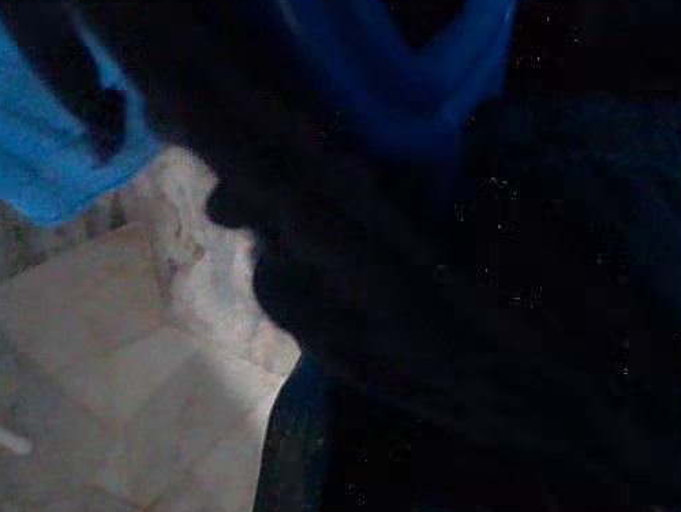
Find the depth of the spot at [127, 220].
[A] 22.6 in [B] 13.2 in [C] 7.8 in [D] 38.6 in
D
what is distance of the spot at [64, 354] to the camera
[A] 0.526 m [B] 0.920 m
B
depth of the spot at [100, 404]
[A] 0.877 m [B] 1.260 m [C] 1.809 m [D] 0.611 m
A
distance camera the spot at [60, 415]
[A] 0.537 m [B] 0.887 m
B
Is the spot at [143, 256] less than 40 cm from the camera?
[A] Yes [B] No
B
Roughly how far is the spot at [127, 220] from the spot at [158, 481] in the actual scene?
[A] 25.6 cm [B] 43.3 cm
B
